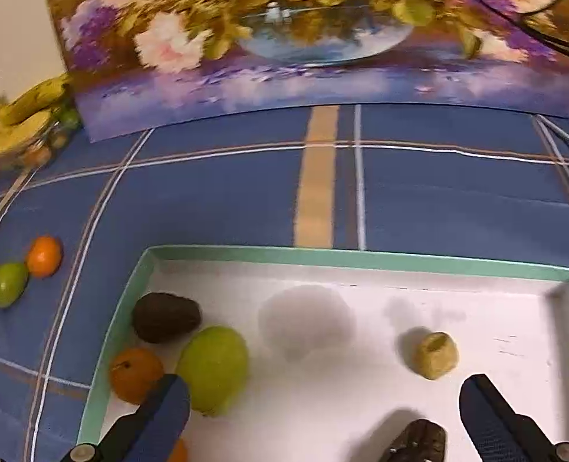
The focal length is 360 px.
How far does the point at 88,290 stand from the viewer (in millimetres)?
267

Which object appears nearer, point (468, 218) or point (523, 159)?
point (468, 218)

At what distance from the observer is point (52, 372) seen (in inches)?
8.94

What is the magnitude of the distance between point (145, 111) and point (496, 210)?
0.38 m

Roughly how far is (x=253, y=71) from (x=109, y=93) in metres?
0.18

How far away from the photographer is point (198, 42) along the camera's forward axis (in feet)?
1.09

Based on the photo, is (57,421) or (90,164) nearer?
(57,421)

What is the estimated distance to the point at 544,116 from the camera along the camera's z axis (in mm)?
311

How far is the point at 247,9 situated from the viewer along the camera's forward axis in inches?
12.12

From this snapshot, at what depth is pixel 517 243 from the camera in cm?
21.8

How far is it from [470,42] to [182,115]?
0.31 meters

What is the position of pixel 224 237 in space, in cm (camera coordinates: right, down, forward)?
(-4.4, 0.4, 26.6)

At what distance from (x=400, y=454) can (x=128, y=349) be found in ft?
0.54

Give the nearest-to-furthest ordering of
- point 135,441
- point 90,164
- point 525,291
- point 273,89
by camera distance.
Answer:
1. point 135,441
2. point 525,291
3. point 273,89
4. point 90,164

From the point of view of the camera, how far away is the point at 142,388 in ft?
0.60

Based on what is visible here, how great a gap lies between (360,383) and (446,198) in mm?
153

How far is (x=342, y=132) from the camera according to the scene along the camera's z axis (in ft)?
1.07

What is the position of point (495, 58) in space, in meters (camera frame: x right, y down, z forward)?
(0.203, -0.183, 0.291)

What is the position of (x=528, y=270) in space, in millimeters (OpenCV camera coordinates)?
(147, 20, 183)

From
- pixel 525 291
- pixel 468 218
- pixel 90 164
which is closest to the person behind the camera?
pixel 525 291

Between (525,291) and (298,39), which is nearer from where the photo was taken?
(525,291)

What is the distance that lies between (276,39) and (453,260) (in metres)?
0.27

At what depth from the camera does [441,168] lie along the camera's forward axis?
0.28 meters
